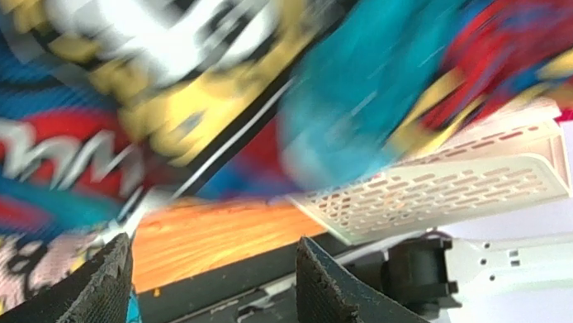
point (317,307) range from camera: 11.1 centimeters
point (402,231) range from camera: 71.2 centimeters
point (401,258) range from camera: 62.0 centimeters
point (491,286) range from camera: 57.3 centimeters
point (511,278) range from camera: 56.7 centimeters
